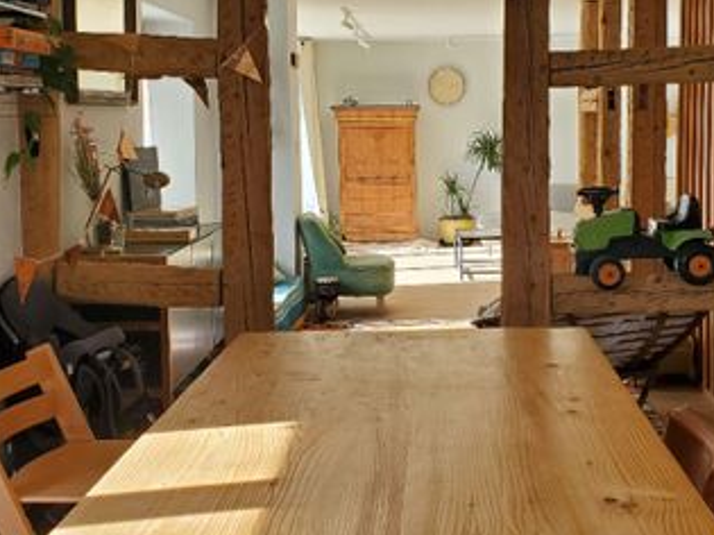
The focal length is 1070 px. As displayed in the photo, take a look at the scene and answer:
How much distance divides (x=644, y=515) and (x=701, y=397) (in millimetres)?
4230

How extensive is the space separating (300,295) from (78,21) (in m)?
3.41

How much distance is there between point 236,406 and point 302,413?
155 mm

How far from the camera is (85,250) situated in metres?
4.44

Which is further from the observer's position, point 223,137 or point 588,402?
point 223,137

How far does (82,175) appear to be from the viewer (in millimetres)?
4659

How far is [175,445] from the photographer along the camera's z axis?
76.7 inches

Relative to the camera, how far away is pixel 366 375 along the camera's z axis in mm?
2436

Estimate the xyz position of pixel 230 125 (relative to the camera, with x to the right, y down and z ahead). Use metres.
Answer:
(-0.48, -0.54, 4.14)

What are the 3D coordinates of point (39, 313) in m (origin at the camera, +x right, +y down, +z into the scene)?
(-1.14, 0.16, 4.03)

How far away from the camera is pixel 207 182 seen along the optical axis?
703 cm

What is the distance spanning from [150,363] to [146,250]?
1.53 feet

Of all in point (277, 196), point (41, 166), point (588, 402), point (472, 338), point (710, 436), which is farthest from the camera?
point (277, 196)

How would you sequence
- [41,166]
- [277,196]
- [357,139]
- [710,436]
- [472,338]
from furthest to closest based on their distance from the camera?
[357,139], [277,196], [41,166], [472,338], [710,436]

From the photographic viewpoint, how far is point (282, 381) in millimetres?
2410

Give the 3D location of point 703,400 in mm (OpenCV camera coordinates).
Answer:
(1799, 693, 5434)

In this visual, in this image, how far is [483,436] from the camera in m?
1.91

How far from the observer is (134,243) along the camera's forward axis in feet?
15.2

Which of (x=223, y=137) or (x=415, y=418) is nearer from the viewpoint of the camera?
(x=415, y=418)

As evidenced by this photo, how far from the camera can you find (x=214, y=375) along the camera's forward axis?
2494mm

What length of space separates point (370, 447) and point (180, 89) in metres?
5.35

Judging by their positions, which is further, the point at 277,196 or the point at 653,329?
the point at 277,196

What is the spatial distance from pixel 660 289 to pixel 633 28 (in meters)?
2.49
